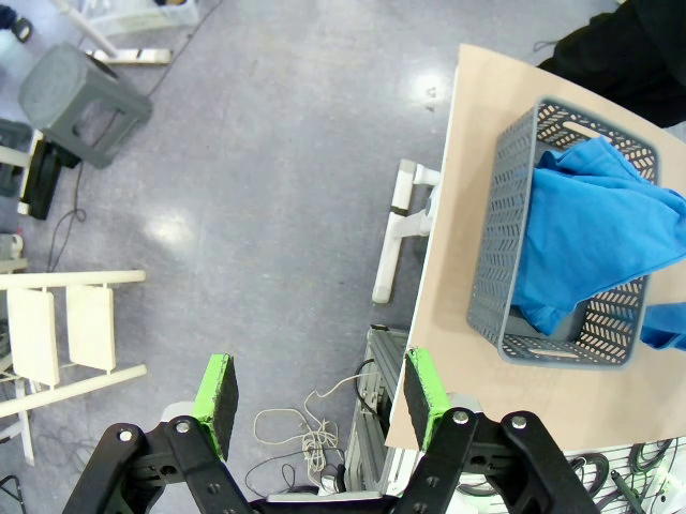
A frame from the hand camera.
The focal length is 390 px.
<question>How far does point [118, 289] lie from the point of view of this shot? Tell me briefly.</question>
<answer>The distance from the camera to point [118, 289] is 1320 mm.</answer>
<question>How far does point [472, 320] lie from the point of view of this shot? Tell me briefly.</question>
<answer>The distance from the camera to point [472, 320] is 483 mm.</answer>
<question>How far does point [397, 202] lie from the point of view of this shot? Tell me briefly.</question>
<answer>The distance from the camera to point [397, 202] is 1290 mm.</answer>
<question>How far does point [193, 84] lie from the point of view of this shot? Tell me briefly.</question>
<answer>The distance from the camera to point [193, 84] is 1300 mm.</answer>
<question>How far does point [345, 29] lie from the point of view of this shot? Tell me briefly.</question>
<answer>The distance from the camera to point [345, 29] is 1314 mm.</answer>
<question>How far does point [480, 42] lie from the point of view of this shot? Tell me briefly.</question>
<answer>The distance from the camera to point [480, 42] is 1349 mm.</answer>
